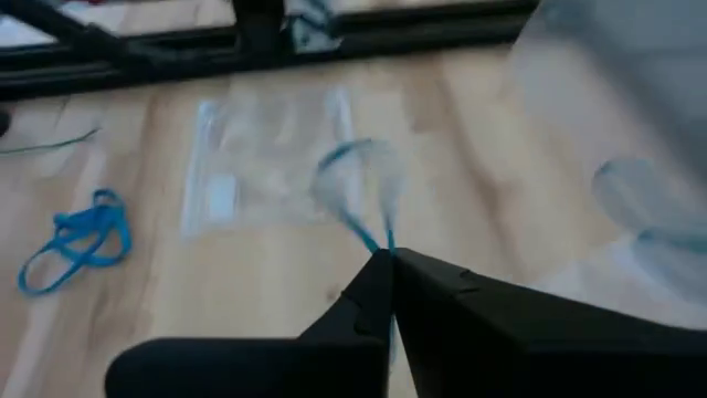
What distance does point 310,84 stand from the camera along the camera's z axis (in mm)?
388

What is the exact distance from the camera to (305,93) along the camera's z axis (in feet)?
1.247

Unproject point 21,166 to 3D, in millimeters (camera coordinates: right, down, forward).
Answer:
(-314, -33, 334)

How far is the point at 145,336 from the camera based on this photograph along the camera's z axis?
0.807 ft

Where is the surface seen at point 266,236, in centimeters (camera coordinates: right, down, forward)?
(-7.1, 2.8, 28.7)

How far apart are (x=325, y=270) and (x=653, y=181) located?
0.291 meters

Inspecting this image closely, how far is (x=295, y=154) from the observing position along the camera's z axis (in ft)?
1.096

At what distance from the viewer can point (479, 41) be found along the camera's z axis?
41.6cm

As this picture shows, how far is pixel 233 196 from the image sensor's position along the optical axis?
309 mm

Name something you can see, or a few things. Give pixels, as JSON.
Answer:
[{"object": "thin teal-blue rubber band", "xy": [359, 194]}]

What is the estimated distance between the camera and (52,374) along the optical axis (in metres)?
0.234

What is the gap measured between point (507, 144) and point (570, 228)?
95mm

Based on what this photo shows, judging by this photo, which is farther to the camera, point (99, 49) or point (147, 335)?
point (99, 49)

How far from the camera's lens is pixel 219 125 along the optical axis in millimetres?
357

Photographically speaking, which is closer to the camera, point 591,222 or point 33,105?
point 591,222

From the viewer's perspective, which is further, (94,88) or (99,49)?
(94,88)

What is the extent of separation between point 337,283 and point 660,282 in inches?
9.23

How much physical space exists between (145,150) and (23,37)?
0.282m
